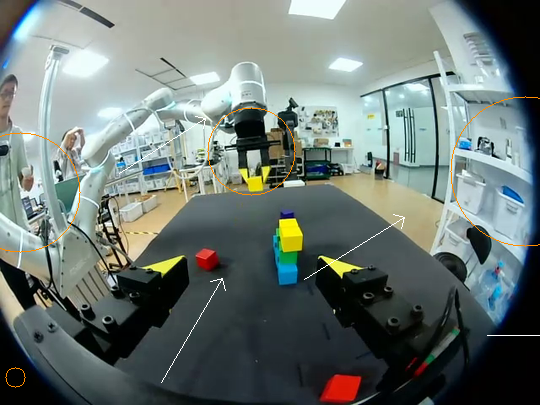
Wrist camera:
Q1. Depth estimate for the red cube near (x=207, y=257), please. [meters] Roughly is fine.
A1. 0.3

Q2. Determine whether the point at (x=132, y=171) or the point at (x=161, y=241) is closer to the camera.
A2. point at (x=161, y=241)

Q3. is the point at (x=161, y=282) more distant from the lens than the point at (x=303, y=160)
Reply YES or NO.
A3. NO

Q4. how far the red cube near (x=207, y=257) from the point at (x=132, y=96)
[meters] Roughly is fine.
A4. 4.6

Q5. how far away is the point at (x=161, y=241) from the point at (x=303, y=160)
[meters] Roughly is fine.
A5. 3.9

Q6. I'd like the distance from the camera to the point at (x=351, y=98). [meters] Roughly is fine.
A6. 4.0

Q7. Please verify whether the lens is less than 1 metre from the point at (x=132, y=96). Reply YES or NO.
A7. NO

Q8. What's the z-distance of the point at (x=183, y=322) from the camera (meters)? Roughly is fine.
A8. 0.2

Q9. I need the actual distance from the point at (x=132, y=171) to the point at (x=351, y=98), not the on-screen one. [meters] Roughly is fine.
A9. 6.0

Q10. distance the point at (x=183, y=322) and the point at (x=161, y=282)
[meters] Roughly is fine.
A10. 0.2

